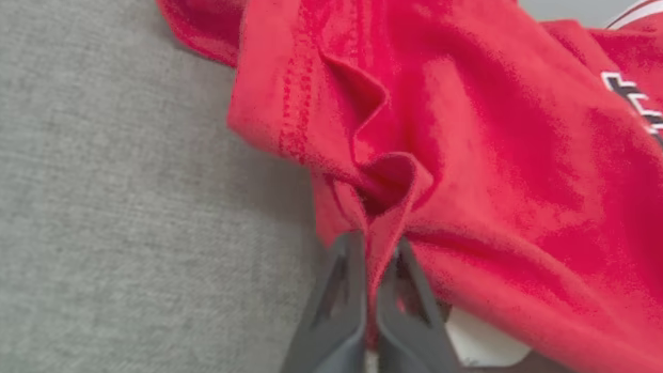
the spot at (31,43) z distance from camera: 146 mm.
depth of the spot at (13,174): 122 mm.
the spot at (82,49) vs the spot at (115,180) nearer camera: The spot at (115,180).
